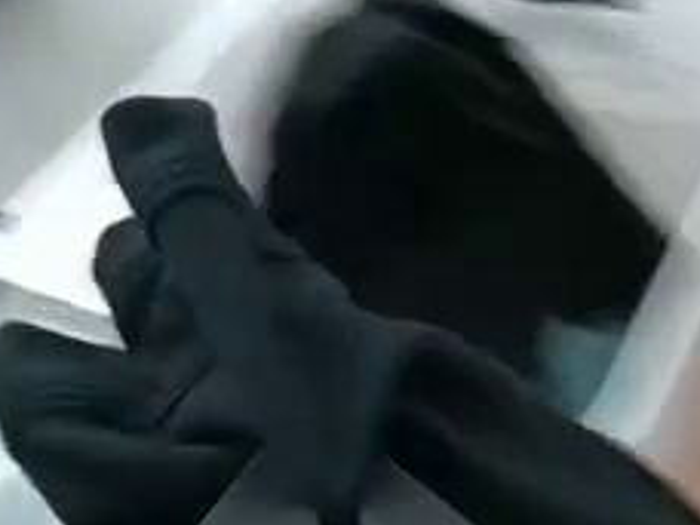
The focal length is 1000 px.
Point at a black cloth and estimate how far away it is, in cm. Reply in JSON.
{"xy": [446, 194], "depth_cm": 50.8}
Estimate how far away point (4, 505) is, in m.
0.51
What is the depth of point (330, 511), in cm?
8.8
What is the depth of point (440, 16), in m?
0.50
